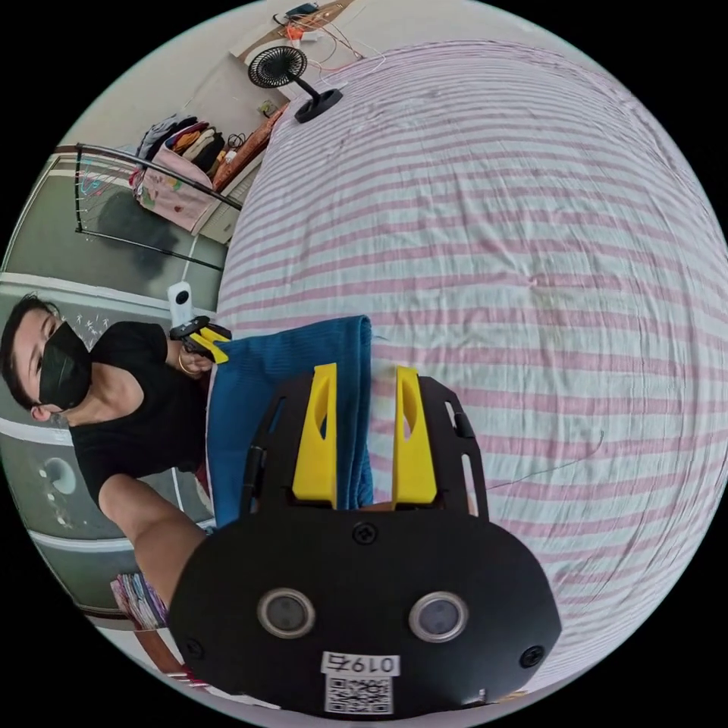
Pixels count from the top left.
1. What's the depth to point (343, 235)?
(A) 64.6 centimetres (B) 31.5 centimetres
(B) 31.5 centimetres
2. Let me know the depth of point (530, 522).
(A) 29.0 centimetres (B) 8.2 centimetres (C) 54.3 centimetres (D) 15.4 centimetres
(D) 15.4 centimetres
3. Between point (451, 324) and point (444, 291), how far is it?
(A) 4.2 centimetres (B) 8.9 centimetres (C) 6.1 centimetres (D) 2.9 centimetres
(A) 4.2 centimetres
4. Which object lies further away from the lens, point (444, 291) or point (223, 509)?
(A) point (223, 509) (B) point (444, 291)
(A) point (223, 509)
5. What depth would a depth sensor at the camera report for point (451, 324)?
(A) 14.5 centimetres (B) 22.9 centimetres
(B) 22.9 centimetres
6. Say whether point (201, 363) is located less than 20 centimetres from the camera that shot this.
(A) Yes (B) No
(B) No
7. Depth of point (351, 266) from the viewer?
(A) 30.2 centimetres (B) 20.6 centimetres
(A) 30.2 centimetres
